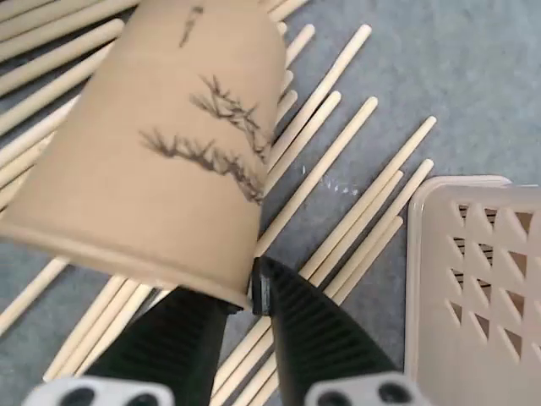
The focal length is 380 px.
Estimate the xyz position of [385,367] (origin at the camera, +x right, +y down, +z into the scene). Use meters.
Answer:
(0.023, 0.035, 0.082)

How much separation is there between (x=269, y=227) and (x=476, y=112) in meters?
0.134

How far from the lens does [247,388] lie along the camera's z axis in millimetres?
188

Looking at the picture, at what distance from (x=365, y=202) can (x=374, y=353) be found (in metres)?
0.118

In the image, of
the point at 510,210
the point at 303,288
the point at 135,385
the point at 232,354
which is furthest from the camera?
the point at 232,354

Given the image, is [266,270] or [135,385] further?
[266,270]

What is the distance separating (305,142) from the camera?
0.602ft

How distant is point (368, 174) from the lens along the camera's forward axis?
0.652ft

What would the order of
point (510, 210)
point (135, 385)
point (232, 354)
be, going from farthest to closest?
point (232, 354)
point (510, 210)
point (135, 385)

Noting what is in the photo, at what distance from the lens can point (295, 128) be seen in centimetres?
18.2

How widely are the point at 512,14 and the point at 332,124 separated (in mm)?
127

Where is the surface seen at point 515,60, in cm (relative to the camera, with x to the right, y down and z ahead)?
(13.5, -8.2, 21.8)

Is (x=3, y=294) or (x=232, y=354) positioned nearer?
(x=3, y=294)

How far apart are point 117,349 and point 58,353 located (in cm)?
10.4

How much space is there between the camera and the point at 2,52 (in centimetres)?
14.6

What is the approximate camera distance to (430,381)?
199 millimetres

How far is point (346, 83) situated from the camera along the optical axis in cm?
19.0

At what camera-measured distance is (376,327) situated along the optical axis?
0.210 m

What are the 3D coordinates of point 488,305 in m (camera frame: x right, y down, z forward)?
(0.087, 0.043, 0.160)

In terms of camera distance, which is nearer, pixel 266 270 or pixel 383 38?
pixel 266 270

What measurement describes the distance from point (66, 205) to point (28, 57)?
9.5 centimetres

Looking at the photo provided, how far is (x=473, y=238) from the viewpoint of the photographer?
0.167 meters

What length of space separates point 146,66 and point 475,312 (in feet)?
0.530
